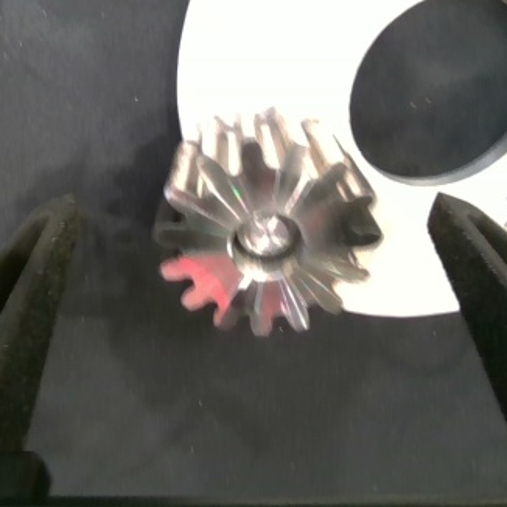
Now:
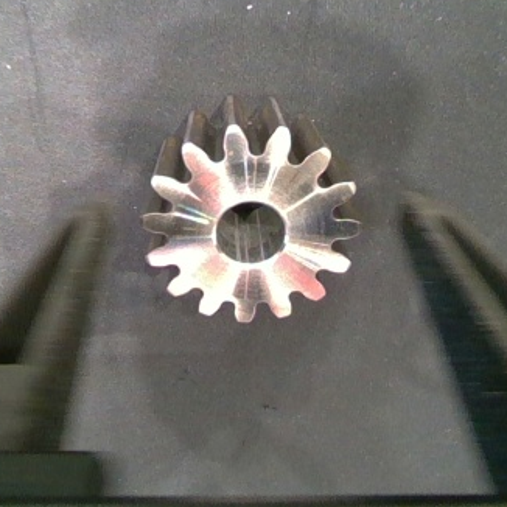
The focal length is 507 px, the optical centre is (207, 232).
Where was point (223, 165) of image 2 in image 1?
moved
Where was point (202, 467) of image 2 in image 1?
out of view
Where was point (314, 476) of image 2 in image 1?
out of view
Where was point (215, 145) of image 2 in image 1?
on the gripper
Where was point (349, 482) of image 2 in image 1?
out of view
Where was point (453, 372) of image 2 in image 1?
on the gripper
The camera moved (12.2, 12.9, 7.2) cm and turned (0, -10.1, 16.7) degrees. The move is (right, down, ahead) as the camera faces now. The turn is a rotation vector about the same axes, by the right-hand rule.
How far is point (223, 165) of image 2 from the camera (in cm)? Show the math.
In image 1: it moved, so can't triangulate
Estimated depth ≈ 10.2 cm
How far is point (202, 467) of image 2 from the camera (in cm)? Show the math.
In image 1: out of view, so can't triangulate
Estimated depth ≈ 19.4 cm
